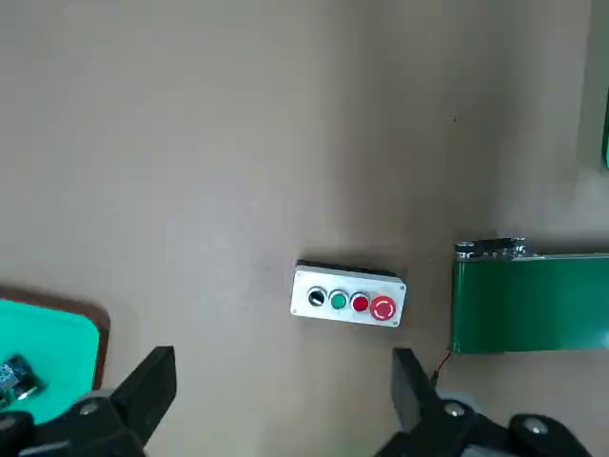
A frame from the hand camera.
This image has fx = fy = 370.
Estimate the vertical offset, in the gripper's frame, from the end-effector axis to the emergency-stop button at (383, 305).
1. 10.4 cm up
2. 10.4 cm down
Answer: 2
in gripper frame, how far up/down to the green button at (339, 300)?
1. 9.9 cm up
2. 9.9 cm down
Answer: 2
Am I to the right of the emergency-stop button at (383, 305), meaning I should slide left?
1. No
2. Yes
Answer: 1
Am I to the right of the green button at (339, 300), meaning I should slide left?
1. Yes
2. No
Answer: 2
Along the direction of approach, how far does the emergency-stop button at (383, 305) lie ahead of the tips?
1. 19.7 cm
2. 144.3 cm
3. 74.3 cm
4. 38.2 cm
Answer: 4
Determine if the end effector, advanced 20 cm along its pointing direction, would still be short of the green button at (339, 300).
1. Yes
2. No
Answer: 1
